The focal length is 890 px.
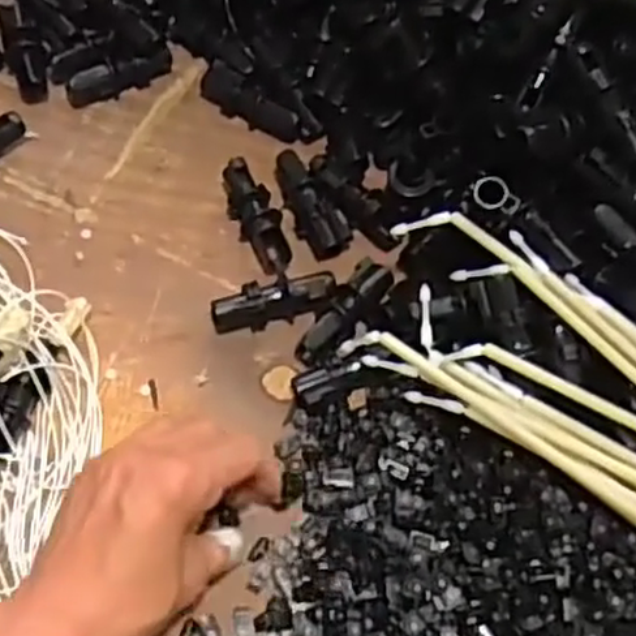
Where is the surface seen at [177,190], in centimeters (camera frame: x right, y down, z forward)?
(-8.2, -7.4, 51.0)

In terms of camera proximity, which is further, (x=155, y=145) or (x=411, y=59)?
(x=155, y=145)

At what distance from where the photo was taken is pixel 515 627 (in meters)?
0.408

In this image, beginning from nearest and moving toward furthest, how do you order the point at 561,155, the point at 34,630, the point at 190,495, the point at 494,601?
the point at 34,630
the point at 190,495
the point at 494,601
the point at 561,155

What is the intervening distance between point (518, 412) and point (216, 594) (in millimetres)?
165

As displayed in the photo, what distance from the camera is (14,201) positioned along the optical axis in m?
0.496

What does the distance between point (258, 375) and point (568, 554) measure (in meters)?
0.173

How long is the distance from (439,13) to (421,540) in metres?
0.277

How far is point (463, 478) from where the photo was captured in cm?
43.7

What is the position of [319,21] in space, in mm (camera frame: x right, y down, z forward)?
(1, -181, 531)

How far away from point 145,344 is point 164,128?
0.140 meters

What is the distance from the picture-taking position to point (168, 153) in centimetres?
51.8

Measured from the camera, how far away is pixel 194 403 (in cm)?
45.9

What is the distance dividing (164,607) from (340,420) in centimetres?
13.7

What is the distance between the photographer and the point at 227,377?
18.43 inches

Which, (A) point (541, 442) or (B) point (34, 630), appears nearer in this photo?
(B) point (34, 630)

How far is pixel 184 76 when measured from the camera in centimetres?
54.7

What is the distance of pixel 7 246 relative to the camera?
1.581 ft

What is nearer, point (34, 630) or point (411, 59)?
point (34, 630)

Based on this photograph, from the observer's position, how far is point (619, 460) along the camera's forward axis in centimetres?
43.4

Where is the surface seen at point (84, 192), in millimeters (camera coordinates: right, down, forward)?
(-135, -73, 503)

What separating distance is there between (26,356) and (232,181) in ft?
0.502

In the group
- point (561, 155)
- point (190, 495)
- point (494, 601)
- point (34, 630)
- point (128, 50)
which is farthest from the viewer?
point (128, 50)
